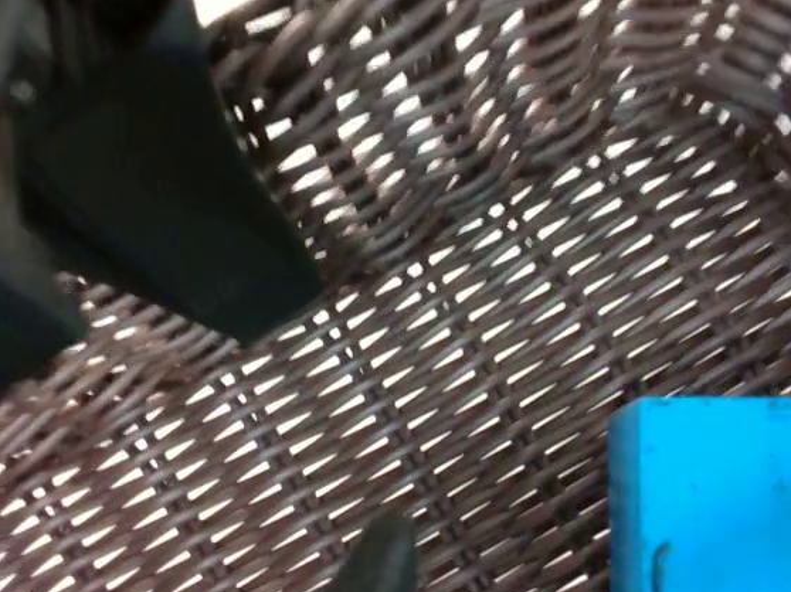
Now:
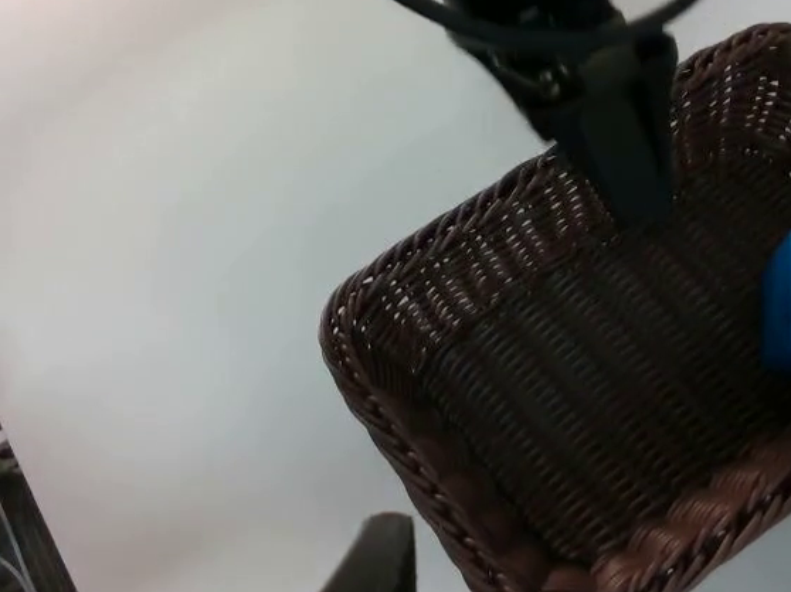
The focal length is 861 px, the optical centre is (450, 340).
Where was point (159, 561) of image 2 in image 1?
out of view
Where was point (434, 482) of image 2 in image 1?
out of view
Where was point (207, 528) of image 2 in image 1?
out of view
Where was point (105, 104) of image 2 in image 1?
out of view
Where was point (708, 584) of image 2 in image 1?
out of view
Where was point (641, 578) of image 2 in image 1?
out of view
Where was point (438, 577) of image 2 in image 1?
out of view
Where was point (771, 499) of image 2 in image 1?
out of view
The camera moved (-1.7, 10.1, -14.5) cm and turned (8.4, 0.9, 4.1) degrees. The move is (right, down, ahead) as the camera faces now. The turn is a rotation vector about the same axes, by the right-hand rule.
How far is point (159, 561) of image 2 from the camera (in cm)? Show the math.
Match in image 1: out of view, so can't triangulate
Depth ≈ 43.1 cm
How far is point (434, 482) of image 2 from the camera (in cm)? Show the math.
Match in image 1: out of view, so can't triangulate
Depth ≈ 36.7 cm
